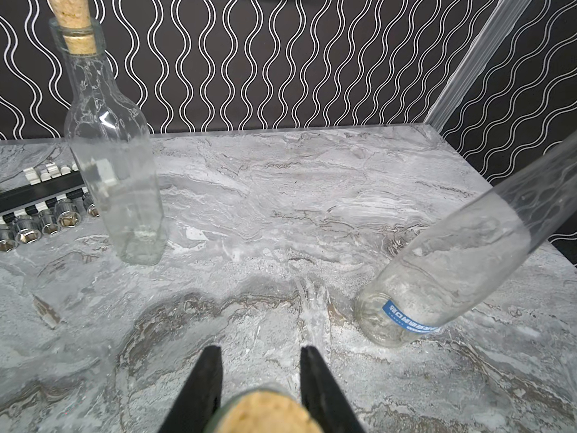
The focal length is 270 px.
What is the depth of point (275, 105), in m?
0.594
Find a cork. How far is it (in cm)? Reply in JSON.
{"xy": [70, 14], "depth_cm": 16.9}
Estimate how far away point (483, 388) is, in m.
0.328
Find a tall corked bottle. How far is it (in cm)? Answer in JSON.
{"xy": [104, 126], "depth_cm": 21.5}
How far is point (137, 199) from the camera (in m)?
0.276
